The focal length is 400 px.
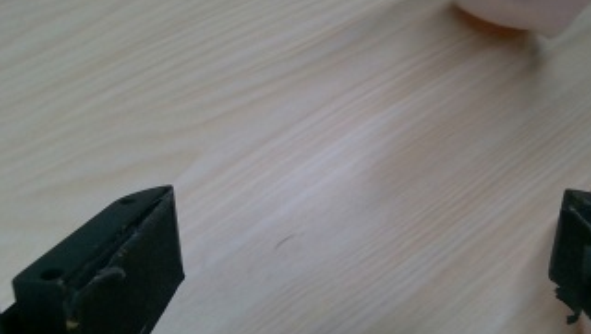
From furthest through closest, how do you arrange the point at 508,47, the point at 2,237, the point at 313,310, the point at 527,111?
the point at 508,47, the point at 527,111, the point at 2,237, the point at 313,310

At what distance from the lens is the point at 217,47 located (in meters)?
0.226

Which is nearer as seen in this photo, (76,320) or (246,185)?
(76,320)

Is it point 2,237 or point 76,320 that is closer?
point 76,320

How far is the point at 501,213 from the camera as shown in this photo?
0.161 metres

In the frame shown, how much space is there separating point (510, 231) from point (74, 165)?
18.8cm

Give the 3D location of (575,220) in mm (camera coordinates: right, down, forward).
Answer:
(57, 11, 76)

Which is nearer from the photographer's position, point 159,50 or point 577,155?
point 577,155

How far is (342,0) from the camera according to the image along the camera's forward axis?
24.8cm

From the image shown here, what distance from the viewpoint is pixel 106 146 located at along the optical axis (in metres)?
0.188

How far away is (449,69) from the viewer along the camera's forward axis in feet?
0.694

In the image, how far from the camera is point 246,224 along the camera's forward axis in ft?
0.536

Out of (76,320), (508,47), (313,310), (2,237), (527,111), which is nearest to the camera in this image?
(76,320)

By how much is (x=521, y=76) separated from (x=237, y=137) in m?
0.153

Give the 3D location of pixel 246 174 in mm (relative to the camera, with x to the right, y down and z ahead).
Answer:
(-21, 3, 177)

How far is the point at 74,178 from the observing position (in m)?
0.179

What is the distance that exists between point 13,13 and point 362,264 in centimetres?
24.4

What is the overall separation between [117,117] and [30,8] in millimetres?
110

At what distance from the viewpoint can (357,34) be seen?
0.753ft

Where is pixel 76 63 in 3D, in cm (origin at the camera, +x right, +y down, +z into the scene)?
(-11.3, -5.4, 22.0)

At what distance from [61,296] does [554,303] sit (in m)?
0.156

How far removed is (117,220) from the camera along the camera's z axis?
76 mm

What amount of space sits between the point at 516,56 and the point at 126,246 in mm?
223
